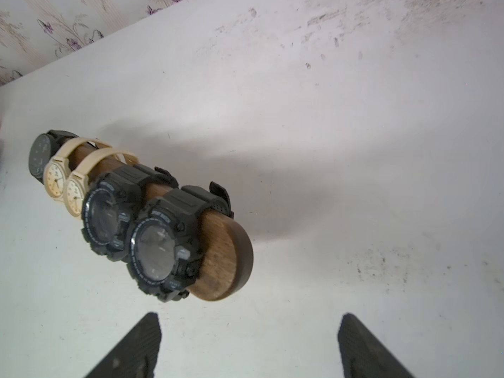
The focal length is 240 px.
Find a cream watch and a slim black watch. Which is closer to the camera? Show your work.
Cream watch: at (75, 187), depth: about 19.7 cm
Slim black watch: at (47, 143), depth: about 23.0 cm
Compare the depths: 19.7 < 23.0
Closer: cream watch
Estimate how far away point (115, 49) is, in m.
0.421
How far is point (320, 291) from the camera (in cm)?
19.6
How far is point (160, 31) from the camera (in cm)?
39.2
